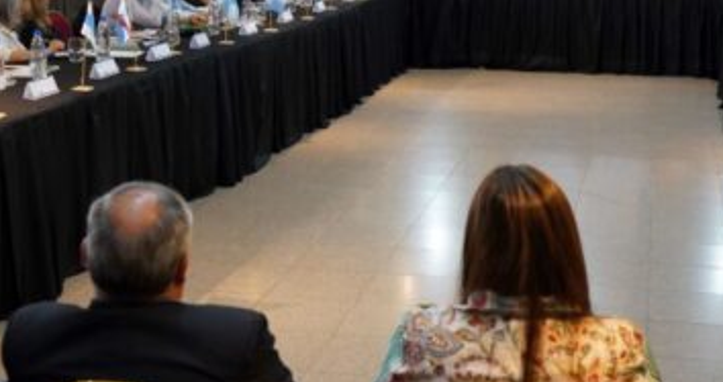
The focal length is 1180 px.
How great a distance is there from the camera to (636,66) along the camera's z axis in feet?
31.4

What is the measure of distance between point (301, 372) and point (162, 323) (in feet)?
5.81

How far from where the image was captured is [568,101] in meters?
8.29

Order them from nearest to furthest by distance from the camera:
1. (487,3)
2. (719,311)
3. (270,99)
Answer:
(719,311)
(270,99)
(487,3)

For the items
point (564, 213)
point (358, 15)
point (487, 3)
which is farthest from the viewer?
point (487, 3)

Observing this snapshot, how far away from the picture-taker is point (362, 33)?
8325mm

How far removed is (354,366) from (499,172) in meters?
1.89

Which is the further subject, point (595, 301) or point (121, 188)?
point (595, 301)

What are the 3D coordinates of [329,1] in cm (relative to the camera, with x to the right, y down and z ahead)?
(-23, -136, 840)

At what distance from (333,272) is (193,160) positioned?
1317 millimetres

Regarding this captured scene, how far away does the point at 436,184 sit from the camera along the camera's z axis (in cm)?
590

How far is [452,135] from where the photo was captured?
710 cm

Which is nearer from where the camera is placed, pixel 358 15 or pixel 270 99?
pixel 270 99

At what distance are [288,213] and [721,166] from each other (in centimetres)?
248

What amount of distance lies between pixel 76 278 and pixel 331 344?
1231 millimetres

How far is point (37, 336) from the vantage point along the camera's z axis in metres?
1.90

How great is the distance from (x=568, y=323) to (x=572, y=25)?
26.5 feet

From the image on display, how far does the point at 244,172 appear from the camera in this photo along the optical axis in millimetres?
6098

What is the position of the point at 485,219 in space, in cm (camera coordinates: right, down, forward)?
(19, 4, 180)

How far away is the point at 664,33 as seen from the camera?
9460 mm

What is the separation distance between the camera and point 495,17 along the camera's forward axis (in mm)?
9753

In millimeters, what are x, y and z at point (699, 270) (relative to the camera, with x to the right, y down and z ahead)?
(1320, 311, 4576)

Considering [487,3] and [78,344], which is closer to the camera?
[78,344]
